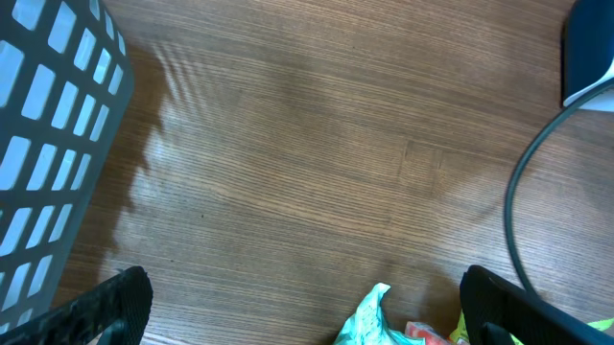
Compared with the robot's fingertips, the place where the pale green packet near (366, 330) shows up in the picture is lower.
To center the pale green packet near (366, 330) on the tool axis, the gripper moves 4.6cm to the right and 14.5cm down.
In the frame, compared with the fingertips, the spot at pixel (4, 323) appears lower.
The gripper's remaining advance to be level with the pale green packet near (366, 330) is 9.4cm.
